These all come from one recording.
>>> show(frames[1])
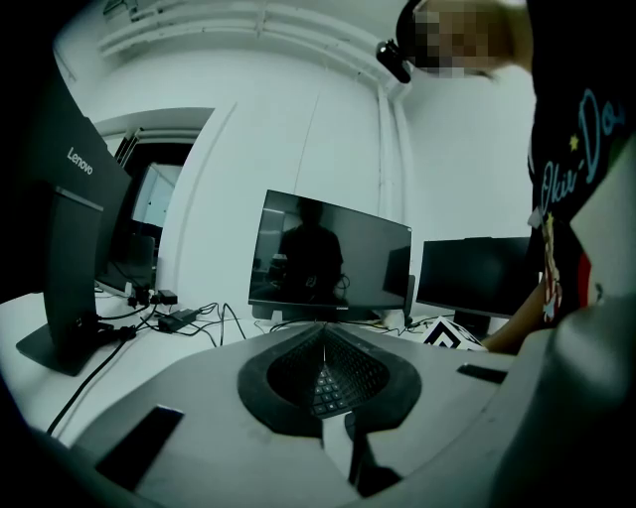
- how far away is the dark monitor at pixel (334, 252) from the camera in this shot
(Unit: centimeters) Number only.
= 50.3
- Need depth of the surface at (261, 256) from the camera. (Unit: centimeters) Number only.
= 43.5
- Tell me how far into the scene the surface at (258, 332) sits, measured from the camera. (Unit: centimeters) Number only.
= 43.6
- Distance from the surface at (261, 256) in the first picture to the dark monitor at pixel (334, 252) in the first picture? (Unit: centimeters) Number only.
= 23.4
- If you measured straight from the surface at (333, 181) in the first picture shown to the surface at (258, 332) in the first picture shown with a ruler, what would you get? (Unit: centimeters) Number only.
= 79.7
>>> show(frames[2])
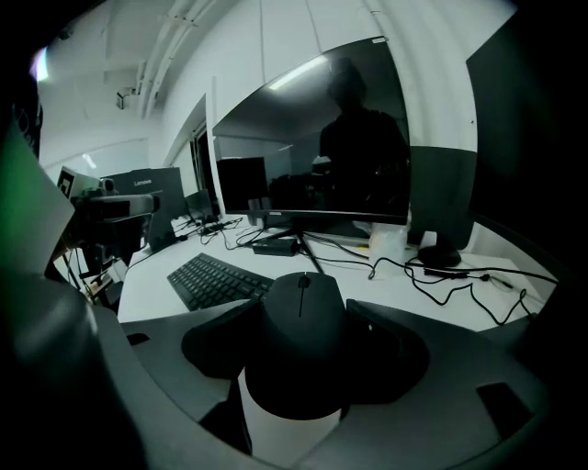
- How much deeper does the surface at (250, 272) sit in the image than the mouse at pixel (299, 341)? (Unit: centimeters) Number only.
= 20.4
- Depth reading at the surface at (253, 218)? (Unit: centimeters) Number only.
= 61.4
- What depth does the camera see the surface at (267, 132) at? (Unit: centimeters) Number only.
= 30.1
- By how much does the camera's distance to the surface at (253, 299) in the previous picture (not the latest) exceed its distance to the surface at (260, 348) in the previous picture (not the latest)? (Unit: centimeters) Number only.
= 35.6
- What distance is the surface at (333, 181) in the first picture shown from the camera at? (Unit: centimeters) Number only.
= 78.6
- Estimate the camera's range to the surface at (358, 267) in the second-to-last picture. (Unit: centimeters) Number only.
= 52.8
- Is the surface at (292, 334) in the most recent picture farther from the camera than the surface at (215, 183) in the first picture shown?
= no
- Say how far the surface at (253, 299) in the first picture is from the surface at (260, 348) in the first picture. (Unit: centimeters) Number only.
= 40.7
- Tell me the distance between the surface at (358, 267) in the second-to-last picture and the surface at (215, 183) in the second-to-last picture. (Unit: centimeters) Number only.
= 73.6
